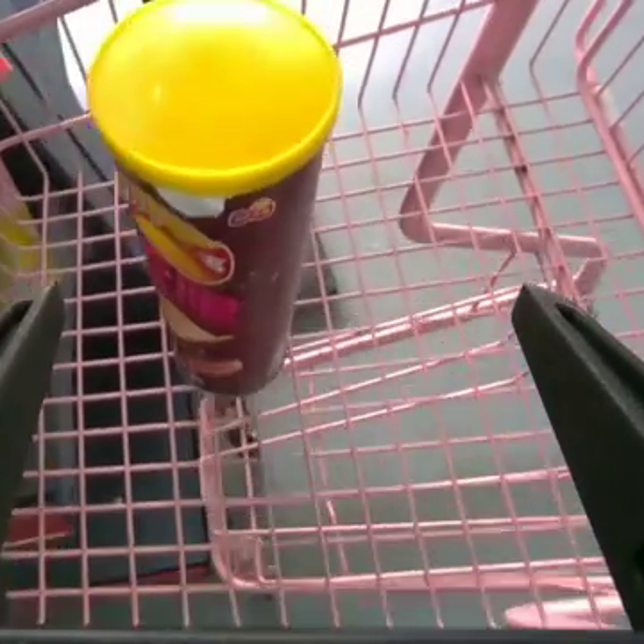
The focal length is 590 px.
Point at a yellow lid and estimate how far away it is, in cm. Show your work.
Pixel: (217, 74)
Opposite edges: (88, 98), (338, 98)
Apparent span = 338 - 88 = 250 px
True span ~ 6.8 cm
Depth = focal length * true span / apparent span = 590 * 6.8 / 250 = 16.0 cm
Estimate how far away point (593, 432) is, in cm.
9.6
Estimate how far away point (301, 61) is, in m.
0.163
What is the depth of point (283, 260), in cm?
20.6
